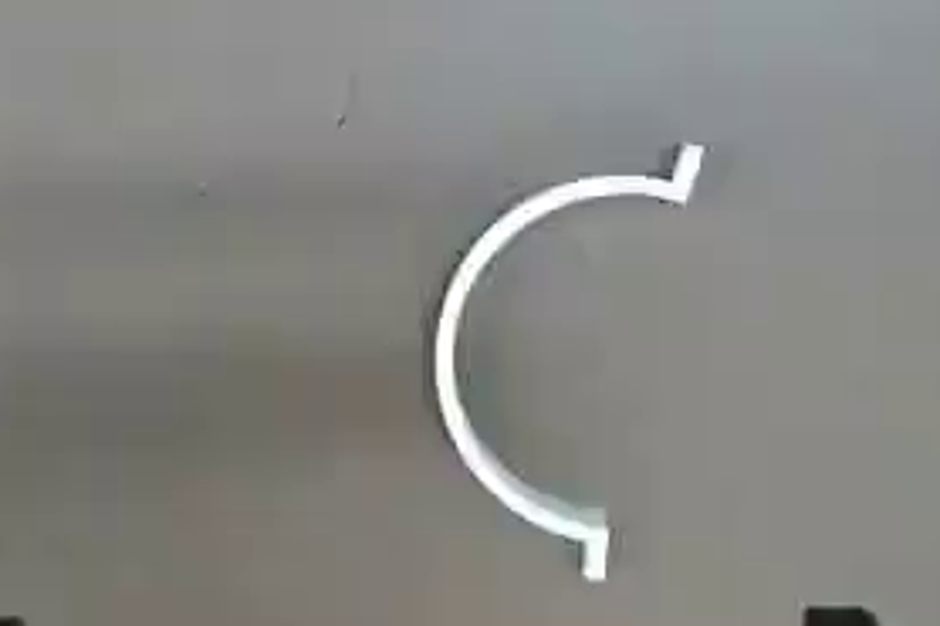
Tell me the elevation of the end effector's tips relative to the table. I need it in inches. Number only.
16.4
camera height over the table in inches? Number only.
22.3
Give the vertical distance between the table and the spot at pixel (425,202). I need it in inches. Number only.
0.0
